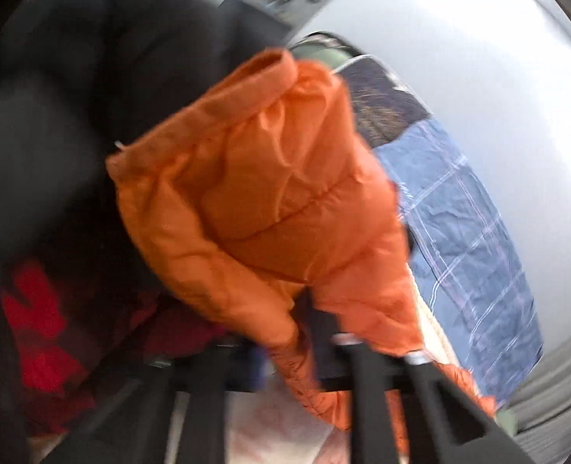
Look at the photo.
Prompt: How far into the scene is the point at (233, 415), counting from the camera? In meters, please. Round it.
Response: 0.14

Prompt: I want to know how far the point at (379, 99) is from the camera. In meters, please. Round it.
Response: 0.82

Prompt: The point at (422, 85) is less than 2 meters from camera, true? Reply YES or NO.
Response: YES

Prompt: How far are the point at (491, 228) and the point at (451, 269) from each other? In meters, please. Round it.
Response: 0.29

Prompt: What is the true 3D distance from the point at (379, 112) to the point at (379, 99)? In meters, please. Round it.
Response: 0.07

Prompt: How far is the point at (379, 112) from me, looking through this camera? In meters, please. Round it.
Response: 0.82

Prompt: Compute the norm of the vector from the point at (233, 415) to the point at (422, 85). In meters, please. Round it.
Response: 1.28

